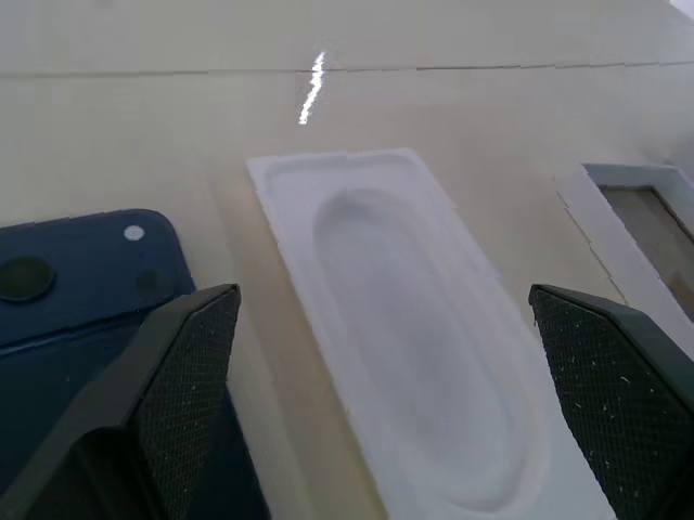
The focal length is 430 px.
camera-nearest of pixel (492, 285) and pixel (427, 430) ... pixel (427, 430)
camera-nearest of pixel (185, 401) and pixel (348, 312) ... pixel (185, 401)
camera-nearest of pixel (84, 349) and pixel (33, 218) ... pixel (84, 349)
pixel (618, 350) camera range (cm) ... 7.0
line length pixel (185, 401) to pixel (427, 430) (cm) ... 10.3
